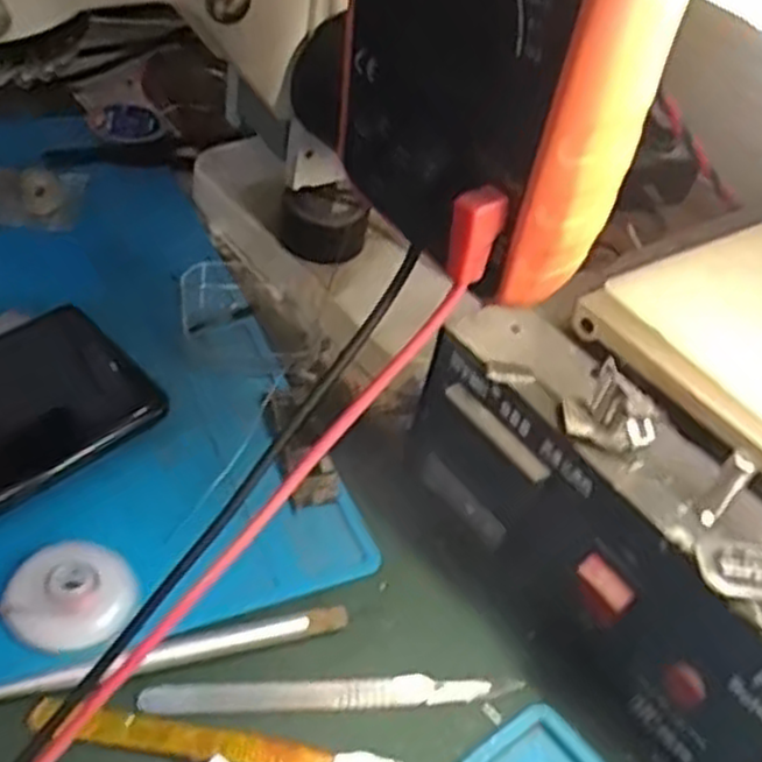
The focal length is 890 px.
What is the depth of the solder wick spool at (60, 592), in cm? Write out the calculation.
Edges: (0, 601), (139, 601)
Real size across the view ≈ 4.8 cm
Size in pixels = 139 − 0 = 139 px
Depth = focal length × real size / size in pixels = 890 × 4.8 / 139 = 30.7 cm
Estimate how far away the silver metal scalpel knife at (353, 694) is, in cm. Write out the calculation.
Edges: (136, 704), (522, 687)
Real size across the view ≈ 13.1 cm
Size in pixels = √((522 − 136)² + (704 − 687)²) = 386 px
Depth = focal length × real size / size in pixels = 890 × 13.1 / 386 = 30.2 cm
